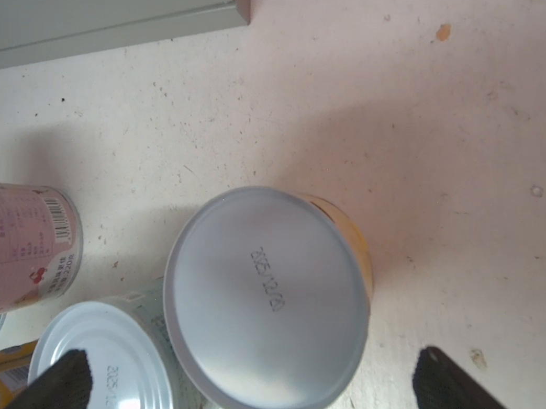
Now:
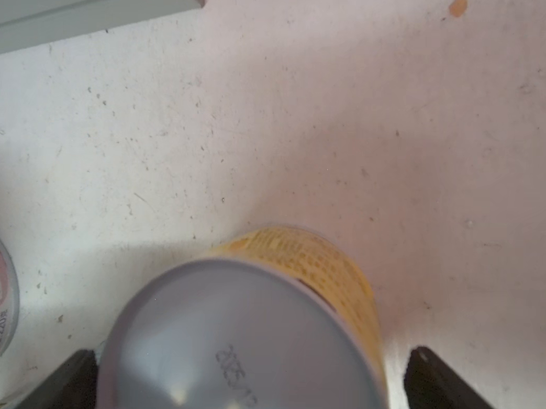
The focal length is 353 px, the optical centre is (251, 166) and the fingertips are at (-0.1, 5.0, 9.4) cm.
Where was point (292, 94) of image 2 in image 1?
[313, 93]
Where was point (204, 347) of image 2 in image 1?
[242, 247]
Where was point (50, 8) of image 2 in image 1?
[133, 19]
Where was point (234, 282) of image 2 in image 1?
[267, 203]
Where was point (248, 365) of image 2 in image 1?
[273, 261]
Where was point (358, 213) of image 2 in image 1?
[360, 186]
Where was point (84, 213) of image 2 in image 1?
[142, 180]
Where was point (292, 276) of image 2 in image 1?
[307, 201]
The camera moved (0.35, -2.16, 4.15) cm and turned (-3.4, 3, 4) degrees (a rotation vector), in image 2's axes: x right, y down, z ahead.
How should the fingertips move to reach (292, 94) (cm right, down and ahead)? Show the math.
Same point in image 1: (313, 93)
Lens distortion: small
Without the rotation = (313, 93) rotated by (3.4, -3, -4) degrees = (289, 68)
Disparity in y = 68 − 94 = -26 px
Pixels from centre = 68 − 166 = -98 px
Depth = (focal length × move down − pixels from centre × move ahead) ÷ disparity = (353 × (-2.16) − (-98) × 4.15) ÷ (-26) = (-762.48 − (-406.7)) ÷ (-26) = -355.78 ÷ (-26) = 13.7 cm
Right of the camera ≈ 1.6 cm
Down from the camera ≈ -2.6 cm
From the fingertips = (right, down, depth) − fingertips = (1.6, -2.6, 13.7) − (-0.1, 5.0, 9.4) = (1.7, -7.6, 4.3) cm
Would closing now pinch that exact spot? no
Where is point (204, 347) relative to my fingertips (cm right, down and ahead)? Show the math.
Same point in image 1: (242, 247)
Lens distortion: small
Without the rotation = (242, 247) rotated by (3.4, -3, -4) degrees = (229, 226)
Disparity in y = 226 − 347 = -121 px
Pixels from centre = 226 − 166 = 60 px
Depth = (focal length × move down − pixels from centre × move ahead) ÷ disparity = (353 × (-2.16) − 60 × 4.15) ÷ (-121) = (-762.48 − 249) ÷ (-121) = -1011.48 ÷ (-121) = 8.4 cm
Right of the camera ≈ -1.1 cm
Down from the camera ≈ 4.0 cm
From the fingertips = (right, down, depth) − fingertips = (-1.1, 4.0, 8.4) − (-0.1, 5.0, 9.4) = (-1.0, -1.0, -1.0) cm
Would closing now pinch that exact spot? maybe
